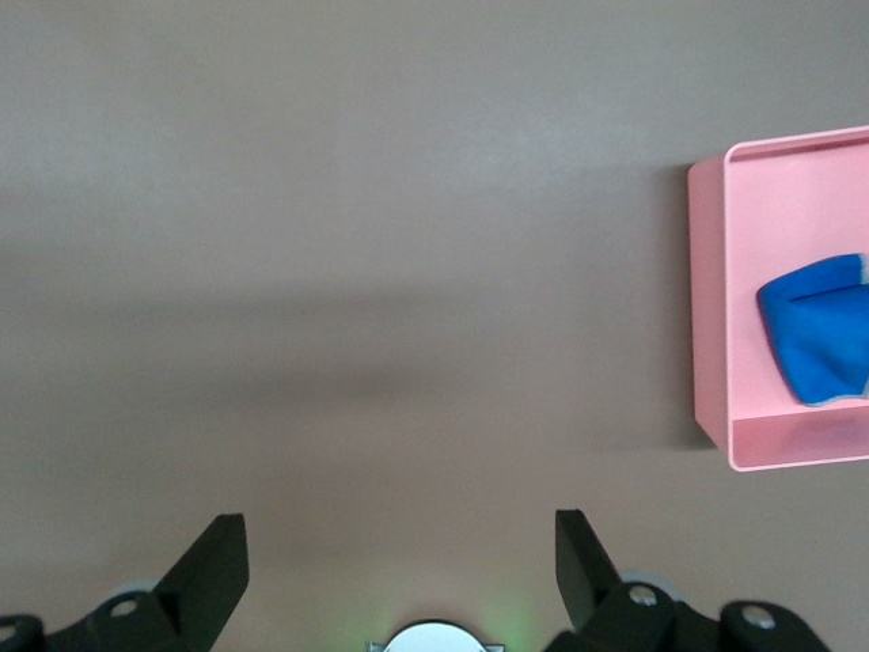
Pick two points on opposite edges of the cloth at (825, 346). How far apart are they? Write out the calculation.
Actual size ≈ 15.9 cm
Edges: (808, 265), (836, 399)
Apparent size = √((836 − 808)² + (399 − 265)²) = 137 px
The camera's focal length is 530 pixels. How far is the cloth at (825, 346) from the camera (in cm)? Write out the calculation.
Depth = focal length × actual size ÷ apparent size = 530 × 15.9 ÷ 137 = 61.5 cm
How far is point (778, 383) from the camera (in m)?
0.608
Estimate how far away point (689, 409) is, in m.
0.622
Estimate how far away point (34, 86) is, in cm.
57.3
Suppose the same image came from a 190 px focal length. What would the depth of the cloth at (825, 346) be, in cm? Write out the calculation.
Depth = focal length × actual size ÷ apparent size = 190 × 15.9 ÷ 137 = 22.1 cm
